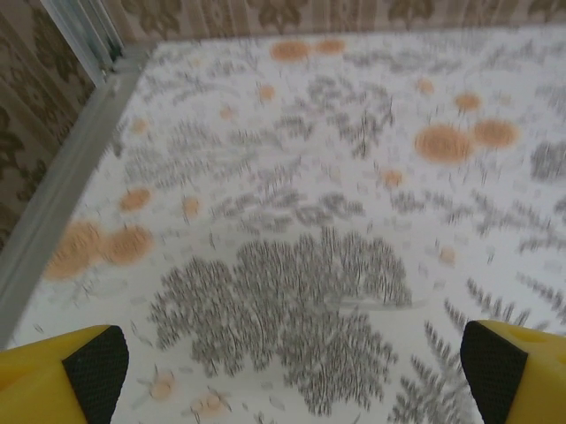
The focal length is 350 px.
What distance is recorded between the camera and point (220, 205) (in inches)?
9.81

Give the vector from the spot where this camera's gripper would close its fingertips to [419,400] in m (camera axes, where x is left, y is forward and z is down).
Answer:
(-0.065, 0.077, 0.060)

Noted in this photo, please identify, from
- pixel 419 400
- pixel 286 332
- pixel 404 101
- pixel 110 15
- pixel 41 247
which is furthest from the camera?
pixel 110 15

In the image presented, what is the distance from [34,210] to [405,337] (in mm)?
314

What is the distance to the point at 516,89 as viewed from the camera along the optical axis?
0.937ft

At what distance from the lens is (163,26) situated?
0.392 meters

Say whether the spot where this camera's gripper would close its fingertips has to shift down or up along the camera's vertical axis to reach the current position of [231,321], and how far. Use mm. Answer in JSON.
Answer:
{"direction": "down", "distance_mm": 30}

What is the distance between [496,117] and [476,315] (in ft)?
0.545

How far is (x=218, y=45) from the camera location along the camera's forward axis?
1.201 feet

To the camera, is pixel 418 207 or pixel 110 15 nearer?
pixel 418 207

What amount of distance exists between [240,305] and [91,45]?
35.9 cm

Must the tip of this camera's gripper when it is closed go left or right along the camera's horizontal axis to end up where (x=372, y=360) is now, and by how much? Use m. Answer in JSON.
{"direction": "right", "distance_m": 0.045}

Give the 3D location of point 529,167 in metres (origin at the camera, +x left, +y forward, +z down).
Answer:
(-0.172, 0.242, -0.032)

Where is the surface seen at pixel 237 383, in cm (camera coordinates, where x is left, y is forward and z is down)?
(2.6, 18.3, 9.2)

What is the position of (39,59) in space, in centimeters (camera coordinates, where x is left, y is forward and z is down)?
(24.6, 34.0, -15.2)

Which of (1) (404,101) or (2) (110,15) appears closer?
(1) (404,101)

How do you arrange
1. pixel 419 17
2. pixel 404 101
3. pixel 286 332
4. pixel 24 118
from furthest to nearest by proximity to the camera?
pixel 419 17, pixel 24 118, pixel 404 101, pixel 286 332

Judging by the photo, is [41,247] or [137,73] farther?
[137,73]

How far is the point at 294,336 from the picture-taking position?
0.637 feet

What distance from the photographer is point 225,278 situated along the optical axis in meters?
0.218

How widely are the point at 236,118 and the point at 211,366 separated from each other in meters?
0.199

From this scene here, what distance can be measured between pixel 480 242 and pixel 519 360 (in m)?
0.162

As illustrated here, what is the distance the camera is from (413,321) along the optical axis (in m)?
0.192

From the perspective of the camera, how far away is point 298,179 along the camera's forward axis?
0.837ft

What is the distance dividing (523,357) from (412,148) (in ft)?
0.698

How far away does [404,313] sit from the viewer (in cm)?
19.6

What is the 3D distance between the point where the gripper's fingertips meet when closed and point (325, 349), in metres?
0.105
